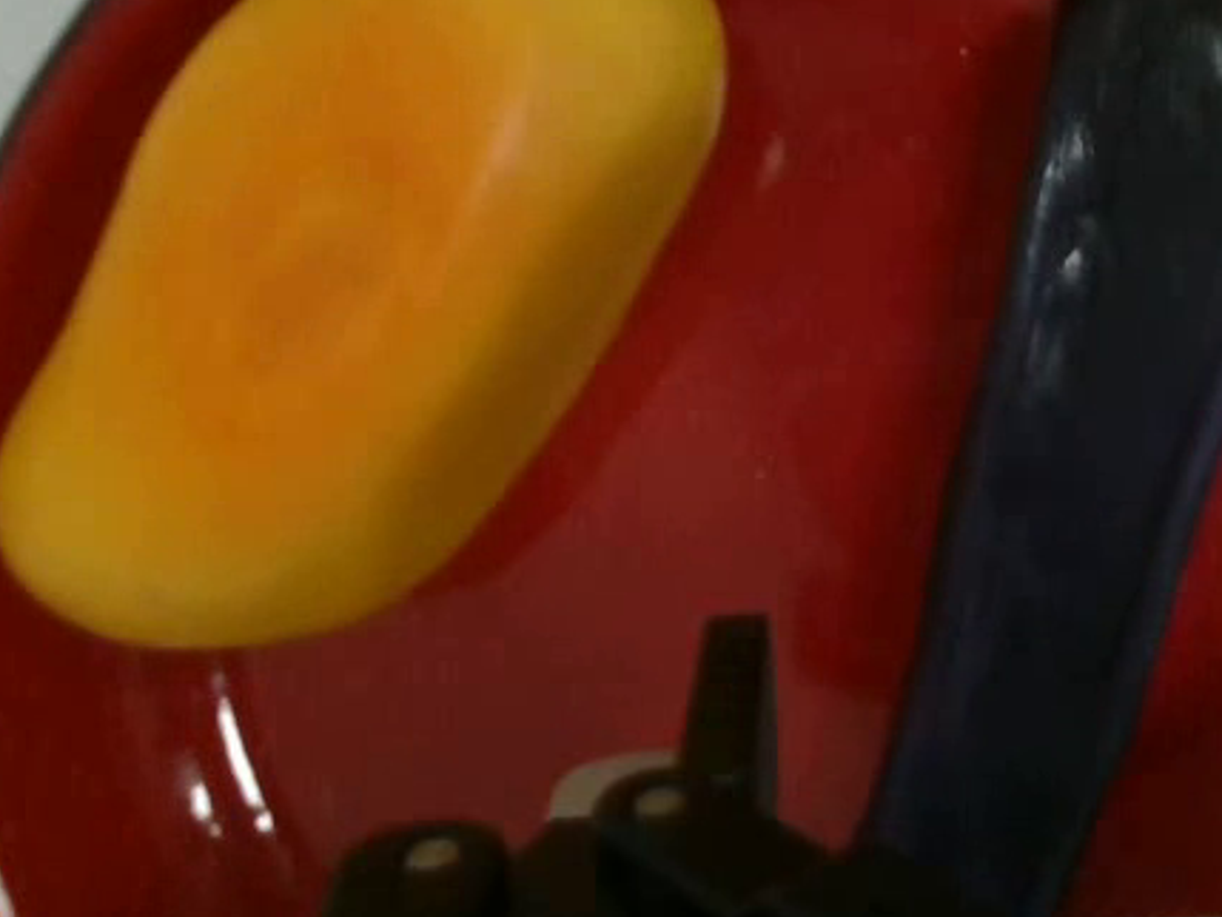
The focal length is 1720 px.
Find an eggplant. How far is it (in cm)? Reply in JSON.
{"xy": [1194, 41], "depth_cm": 21.8}
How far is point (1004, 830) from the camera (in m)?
0.236
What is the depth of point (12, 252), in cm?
23.1
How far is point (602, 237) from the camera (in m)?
0.228
